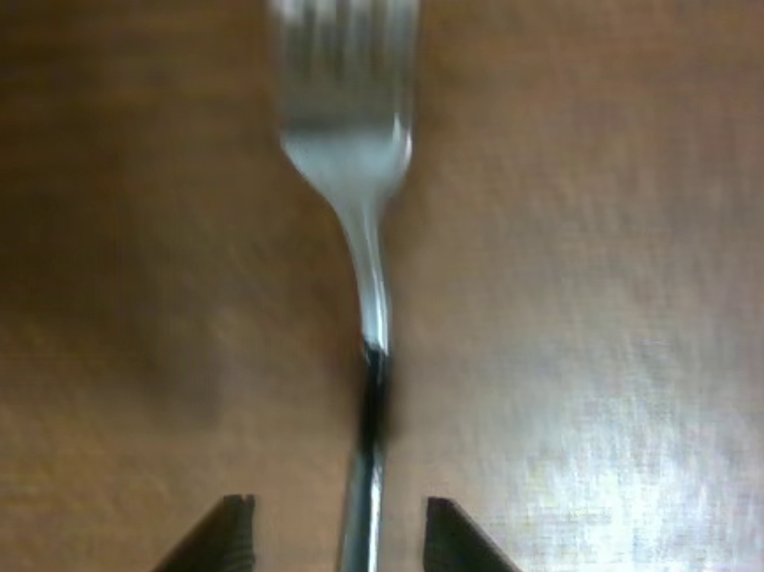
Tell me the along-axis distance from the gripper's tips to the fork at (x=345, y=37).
~2.6 centimetres
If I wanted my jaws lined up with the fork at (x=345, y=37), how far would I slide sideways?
Right by 0.2 centimetres
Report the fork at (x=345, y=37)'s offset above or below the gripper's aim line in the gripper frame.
Up by 7.3 centimetres
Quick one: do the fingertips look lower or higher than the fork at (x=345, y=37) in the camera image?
Lower
